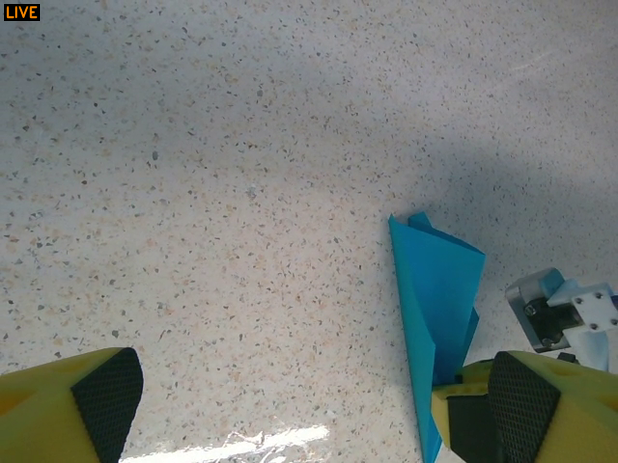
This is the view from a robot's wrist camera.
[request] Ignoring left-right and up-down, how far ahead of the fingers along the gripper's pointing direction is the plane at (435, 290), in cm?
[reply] roughly 18.3 cm
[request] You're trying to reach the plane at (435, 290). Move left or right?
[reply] right
